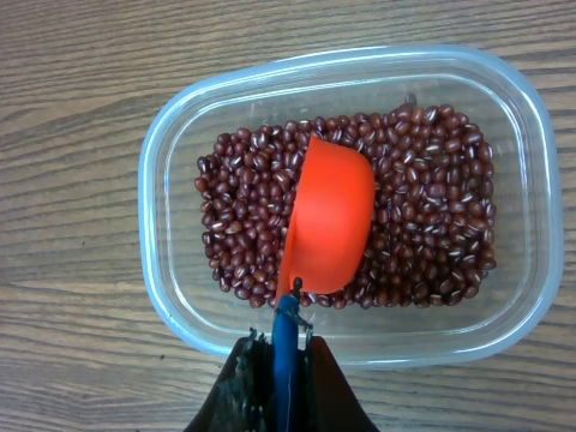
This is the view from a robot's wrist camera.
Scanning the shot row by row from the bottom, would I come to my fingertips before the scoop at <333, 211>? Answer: yes
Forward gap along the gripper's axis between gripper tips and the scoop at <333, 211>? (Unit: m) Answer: ~0.061 m
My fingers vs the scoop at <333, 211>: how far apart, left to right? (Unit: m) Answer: 0.014 m right
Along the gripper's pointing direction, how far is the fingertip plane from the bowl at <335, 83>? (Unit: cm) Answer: ~9.1 cm
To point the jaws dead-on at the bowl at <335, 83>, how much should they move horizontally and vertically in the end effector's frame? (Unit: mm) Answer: 16 mm right and 54 mm up
